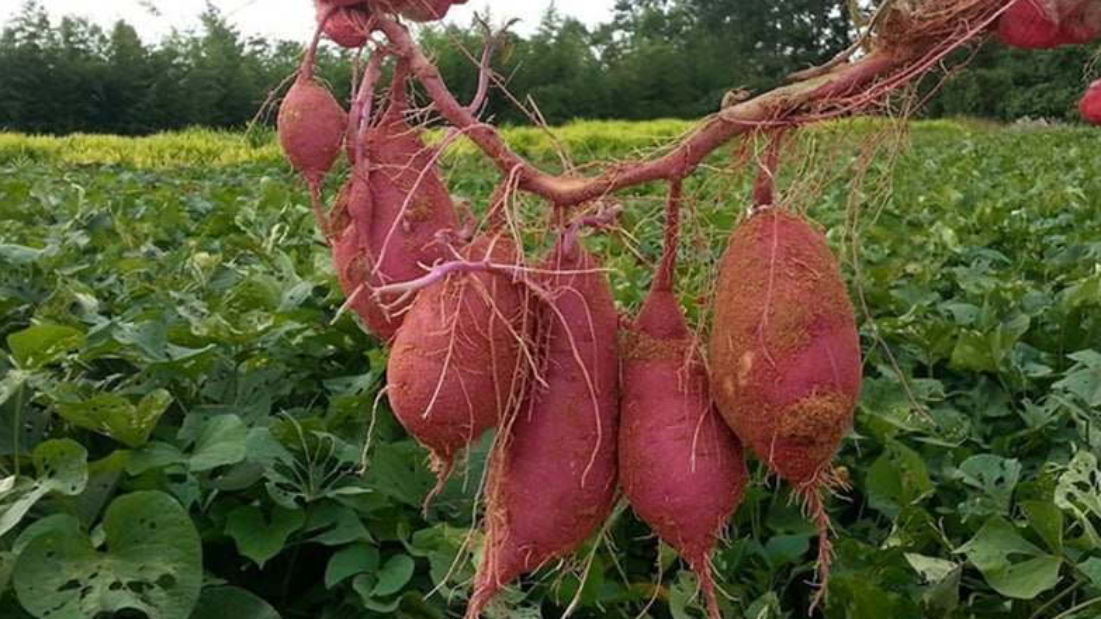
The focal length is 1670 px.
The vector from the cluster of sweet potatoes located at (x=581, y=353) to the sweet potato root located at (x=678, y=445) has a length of 6.7 centimeters.
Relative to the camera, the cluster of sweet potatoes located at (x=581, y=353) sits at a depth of 81.7 centimeters.
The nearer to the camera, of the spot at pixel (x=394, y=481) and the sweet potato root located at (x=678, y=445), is the sweet potato root located at (x=678, y=445).
